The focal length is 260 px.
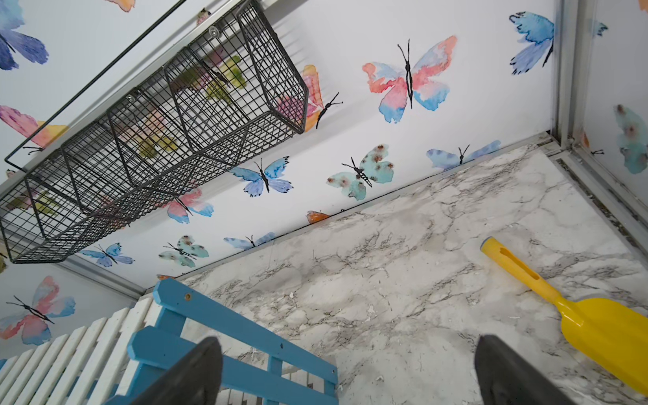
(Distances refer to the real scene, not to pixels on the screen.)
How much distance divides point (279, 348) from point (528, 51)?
531 millimetres

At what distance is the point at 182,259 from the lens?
775 millimetres

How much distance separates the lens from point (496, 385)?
3.28 inches

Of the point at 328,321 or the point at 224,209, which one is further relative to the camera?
the point at 224,209

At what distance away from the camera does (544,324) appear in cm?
29.9

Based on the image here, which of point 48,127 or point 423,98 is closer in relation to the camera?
point 423,98

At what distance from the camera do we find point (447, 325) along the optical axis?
1.162ft

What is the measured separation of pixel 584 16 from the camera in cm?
33.5

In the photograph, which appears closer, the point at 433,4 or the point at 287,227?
the point at 433,4

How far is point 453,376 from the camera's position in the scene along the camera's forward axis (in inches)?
12.54

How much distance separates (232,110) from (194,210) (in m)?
0.290

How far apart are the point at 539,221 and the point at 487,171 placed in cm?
12.6

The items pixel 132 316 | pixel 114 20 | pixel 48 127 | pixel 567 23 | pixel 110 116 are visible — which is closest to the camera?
pixel 132 316

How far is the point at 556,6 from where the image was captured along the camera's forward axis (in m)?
0.349

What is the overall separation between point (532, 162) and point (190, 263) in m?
0.849

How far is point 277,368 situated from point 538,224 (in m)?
0.399

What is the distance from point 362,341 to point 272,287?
0.243 meters

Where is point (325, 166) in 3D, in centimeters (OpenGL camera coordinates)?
(0.5, 7.0, -54.8)

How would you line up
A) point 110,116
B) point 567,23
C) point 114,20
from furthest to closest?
point 110,116 > point 114,20 > point 567,23

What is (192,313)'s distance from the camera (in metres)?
0.232

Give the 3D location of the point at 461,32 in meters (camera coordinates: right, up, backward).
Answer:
(0.204, 0.236, -0.378)

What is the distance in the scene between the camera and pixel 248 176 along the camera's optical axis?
57.6 cm

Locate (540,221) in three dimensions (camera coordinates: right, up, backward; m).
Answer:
(0.319, -0.026, -0.367)
